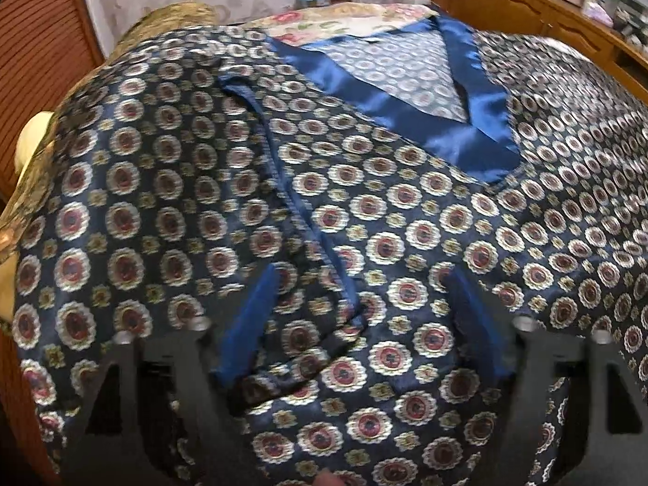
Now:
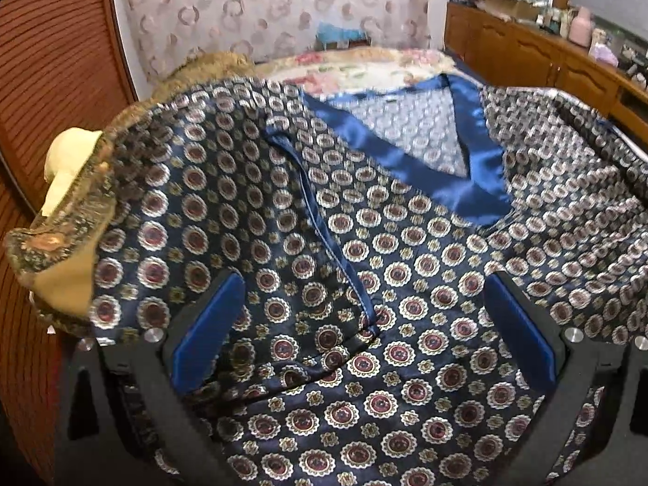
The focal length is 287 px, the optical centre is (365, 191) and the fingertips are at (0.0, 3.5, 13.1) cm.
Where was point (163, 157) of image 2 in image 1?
[93, 121]
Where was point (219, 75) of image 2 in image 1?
[174, 26]
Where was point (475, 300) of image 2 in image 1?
[486, 279]
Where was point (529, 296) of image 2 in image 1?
[552, 272]
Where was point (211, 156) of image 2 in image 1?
[149, 112]
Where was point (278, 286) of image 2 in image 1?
[235, 269]
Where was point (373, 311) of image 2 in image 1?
[357, 298]
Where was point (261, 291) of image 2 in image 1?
[214, 277]
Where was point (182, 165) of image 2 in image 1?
[112, 127]
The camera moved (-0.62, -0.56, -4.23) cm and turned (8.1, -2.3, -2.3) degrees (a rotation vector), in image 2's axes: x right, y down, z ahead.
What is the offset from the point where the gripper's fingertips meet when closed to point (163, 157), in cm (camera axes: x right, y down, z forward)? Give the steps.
In image 1: (93, 121)
Lens distortion: too large to triangulate
Depth by eye ≈ 13.7 cm
Right of the camera ≈ -11.8 cm
Down from the camera ≈ -2.0 cm
From the fingertips = (right, down, depth) − fingertips = (-11.8, -2.0, 13.7) − (0.0, 3.5, 13.1) = (-11.8, -5.5, 0.6) cm
Is that point where the fingertips would close? no
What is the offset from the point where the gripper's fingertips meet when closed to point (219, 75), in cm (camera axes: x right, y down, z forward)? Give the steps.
In image 1: (174, 26)
Lens distortion: too large to triangulate
Depth by eye ≈ 24.0 cm
Right of the camera ≈ -14.4 cm
Down from the camera ≈ -11.5 cm
From the fingertips = (right, down, depth) − fingertips = (-14.4, -11.5, 24.0) − (0.0, 3.5, 13.1) = (-14.4, -15.0, 10.9) cm
Is that point where the fingertips would close? no
